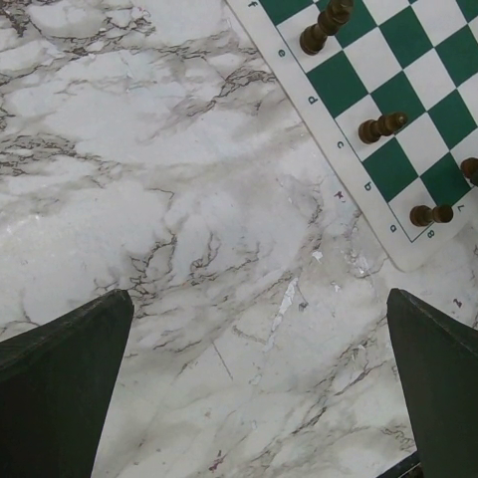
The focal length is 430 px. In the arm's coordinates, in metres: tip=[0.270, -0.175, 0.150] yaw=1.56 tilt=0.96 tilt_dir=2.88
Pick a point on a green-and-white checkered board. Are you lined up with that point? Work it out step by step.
Green-and-white checkered board: pixel (458, 62)
Going straight down, the gripper lands at: (194, 283)
Offset right in the picture ≈ 0.210 m
Offset up in the picture ≈ 0.175 m
Picture right, in the arm's axes = (cos(yaw), sin(yaw)) = (cos(1.56), sin(1.56)) = (0.011, 1.000)
Picture up, in the arm's axes = (-sin(yaw), cos(yaw)) = (-1.000, 0.011)
Move = offset right × picture right + offset up × picture up = 0.210 × (0.011, 1.000) + 0.175 × (-1.000, 0.011) = (-0.173, 0.212) m
New position = tip + move = (0.270, -0.175) + (-0.173, 0.212) = (0.097, 0.037) m
Distance to move = √((-0.173)² + 0.212²) = 0.274 m
Lined up (within 0.02 m)? 0.274 ≥ 0.02, so no
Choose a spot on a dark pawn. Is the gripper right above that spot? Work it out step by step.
Dark pawn: pixel (381, 126)
Going straight down, the gripper lands at: (194, 283)
Offset right in the picture ≈ 0.121 m
Offset up in the picture ≈ 0.105 m
Picture right, in the arm's axes = (cos(yaw), sin(yaw)) = (cos(1.56), sin(1.56)) = (0.011, 1.000)
Picture up, in the arm's axes = (-sin(yaw), cos(yaw)) = (-1.000, 0.011)
Move = offset right × picture right + offset up × picture up = 0.121 × (0.011, 1.000) + 0.105 × (-1.000, 0.011) = (-0.104, 0.122) m
New position = tip + move = (0.270, -0.175) + (-0.104, 0.122) = (0.166, -0.053) m
Distance to move = √((-0.104)² + 0.122²) = 0.160 m
Lined up (within 0.02 m)? 0.160 ≥ 0.02, so no
